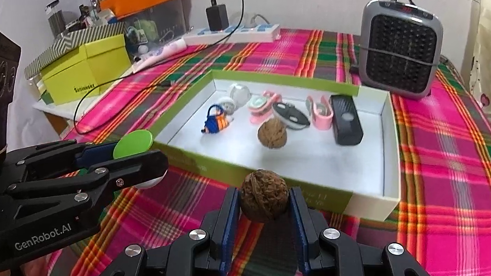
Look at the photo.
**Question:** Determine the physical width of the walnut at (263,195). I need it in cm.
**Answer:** 2.5 centimeters

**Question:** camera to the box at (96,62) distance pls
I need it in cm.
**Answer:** 36.3 centimeters

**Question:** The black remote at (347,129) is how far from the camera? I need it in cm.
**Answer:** 19.8 centimeters

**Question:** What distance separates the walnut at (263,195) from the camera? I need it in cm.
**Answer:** 10.7 centimeters

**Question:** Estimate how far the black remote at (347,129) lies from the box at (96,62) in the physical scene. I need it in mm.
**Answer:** 515 millimeters

